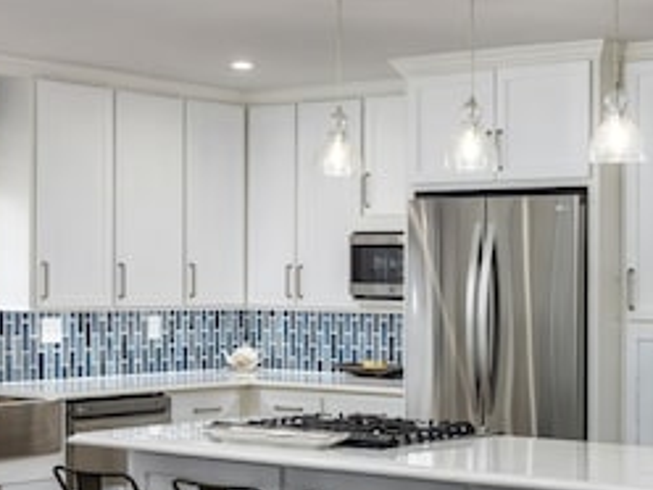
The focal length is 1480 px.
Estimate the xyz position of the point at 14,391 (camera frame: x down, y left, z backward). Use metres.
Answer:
(0.68, 1.44, -6.97)

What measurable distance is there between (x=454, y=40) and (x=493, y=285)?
1070mm

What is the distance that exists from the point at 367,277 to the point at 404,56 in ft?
3.98

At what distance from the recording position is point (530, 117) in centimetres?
646

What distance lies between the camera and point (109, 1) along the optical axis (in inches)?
218

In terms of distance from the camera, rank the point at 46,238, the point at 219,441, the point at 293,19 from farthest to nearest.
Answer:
the point at 46,238 → the point at 293,19 → the point at 219,441

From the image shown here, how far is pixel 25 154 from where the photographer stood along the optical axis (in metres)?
7.07

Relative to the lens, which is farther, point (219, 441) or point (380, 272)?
point (380, 272)

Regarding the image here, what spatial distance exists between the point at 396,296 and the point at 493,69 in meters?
1.32

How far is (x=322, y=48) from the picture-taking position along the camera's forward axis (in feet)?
21.5

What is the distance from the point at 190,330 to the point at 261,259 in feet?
1.93

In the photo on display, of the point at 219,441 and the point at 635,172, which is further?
the point at 635,172

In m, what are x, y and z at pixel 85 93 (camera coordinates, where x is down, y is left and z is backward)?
(-0.73, 1.16, -7.30)

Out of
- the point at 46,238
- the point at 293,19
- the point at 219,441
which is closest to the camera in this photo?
the point at 219,441

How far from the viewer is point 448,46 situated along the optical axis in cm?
647

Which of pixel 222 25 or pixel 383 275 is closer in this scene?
pixel 222 25

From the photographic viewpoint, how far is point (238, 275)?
8.08 meters

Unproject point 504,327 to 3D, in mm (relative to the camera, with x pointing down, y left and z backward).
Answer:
(360, -772, -6408)

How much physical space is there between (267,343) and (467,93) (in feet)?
7.88

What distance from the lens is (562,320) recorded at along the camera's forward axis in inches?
247

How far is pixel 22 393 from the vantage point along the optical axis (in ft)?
22.7

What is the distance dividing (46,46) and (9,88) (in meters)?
0.62

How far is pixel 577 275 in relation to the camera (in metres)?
6.23
